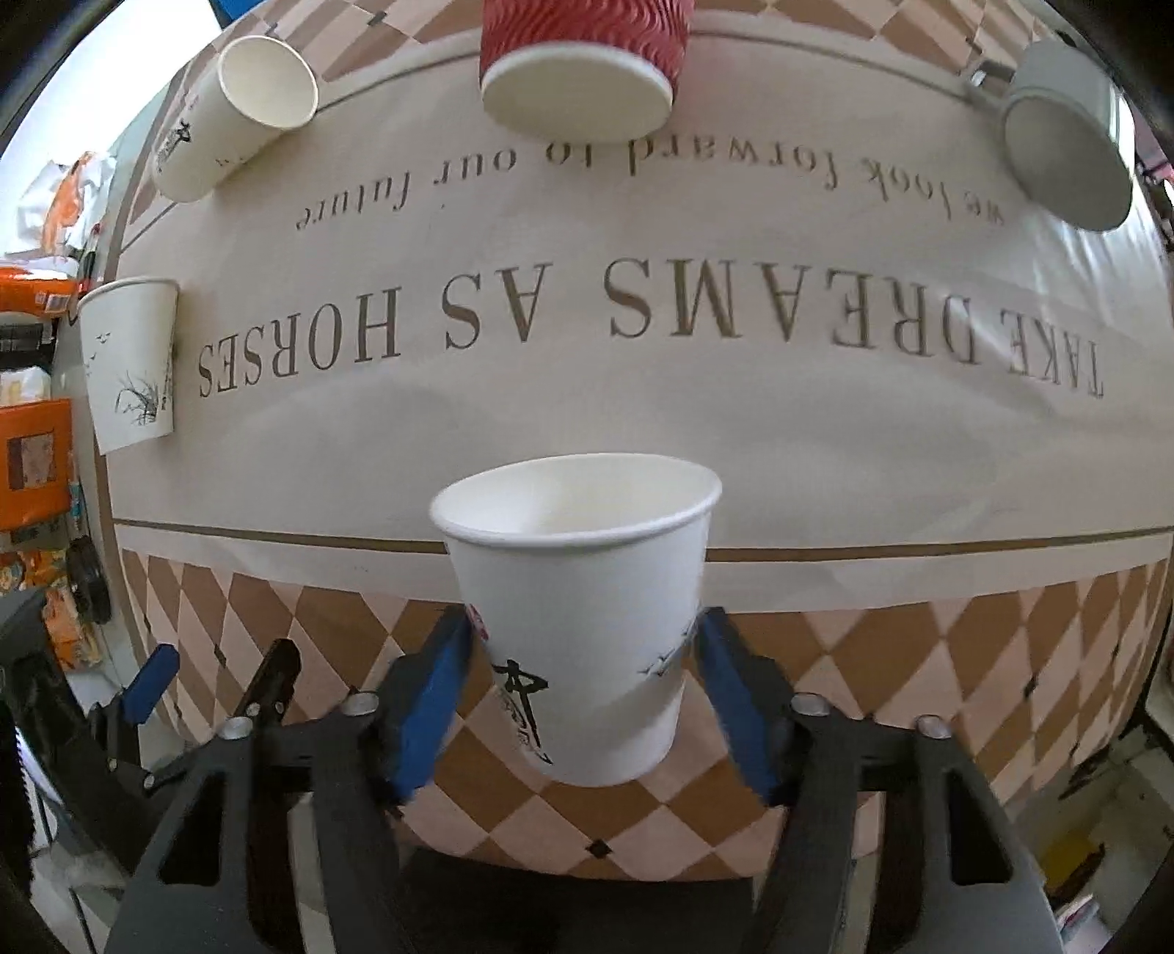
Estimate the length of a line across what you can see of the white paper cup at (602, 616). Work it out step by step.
Real span ~ 5.5 cm
Endpoints: (461, 590), (689, 633)
Apparent span = sqrt((689 - 461)**2 + (633 - 590)**2) = 232 px
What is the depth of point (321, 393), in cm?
16.4
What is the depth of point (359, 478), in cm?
16.8
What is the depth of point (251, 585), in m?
0.190
